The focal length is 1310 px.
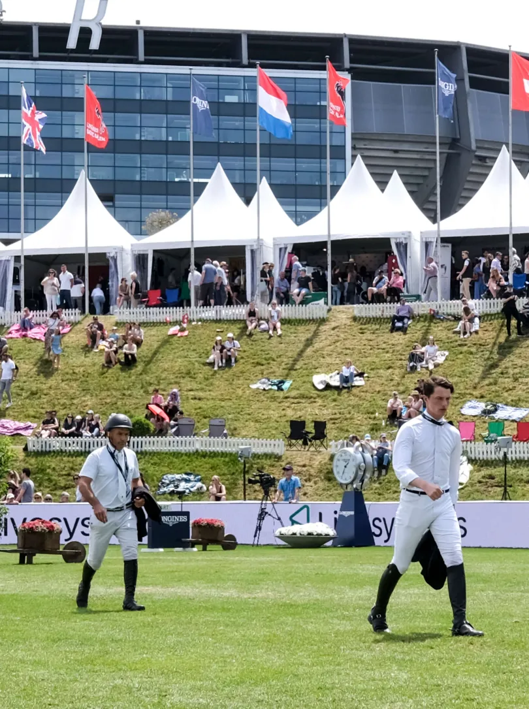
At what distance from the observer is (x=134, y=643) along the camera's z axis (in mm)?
8898

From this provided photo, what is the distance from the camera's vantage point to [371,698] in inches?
264

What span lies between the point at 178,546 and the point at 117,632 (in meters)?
15.2

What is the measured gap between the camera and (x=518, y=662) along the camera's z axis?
7.75 metres

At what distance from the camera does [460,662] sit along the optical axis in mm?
7758

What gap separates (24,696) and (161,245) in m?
45.0

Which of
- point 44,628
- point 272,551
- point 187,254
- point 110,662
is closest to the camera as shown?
point 110,662

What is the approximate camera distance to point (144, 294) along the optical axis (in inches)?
1966

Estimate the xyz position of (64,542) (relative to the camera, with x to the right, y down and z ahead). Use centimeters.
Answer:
(-396, 374, 2600)

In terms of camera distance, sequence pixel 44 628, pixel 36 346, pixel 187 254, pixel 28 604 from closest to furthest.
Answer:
pixel 44 628 < pixel 28 604 < pixel 36 346 < pixel 187 254

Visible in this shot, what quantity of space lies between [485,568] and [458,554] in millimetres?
8285

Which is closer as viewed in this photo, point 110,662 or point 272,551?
point 110,662

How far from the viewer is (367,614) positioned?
10.7m

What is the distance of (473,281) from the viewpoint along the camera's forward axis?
46188 mm

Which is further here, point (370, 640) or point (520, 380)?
point (520, 380)

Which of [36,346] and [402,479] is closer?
[402,479]

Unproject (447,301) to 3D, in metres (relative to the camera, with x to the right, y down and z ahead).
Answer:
(6.14, -1.76, 43.88)

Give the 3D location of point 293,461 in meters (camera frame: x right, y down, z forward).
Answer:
(0.77, 2.84, 34.66)

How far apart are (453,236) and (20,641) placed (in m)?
40.8

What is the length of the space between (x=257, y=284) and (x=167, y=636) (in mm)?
40801

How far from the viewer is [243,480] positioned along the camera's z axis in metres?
33.2

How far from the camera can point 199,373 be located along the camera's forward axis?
41.9m

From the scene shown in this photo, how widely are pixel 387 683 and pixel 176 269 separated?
47.4m
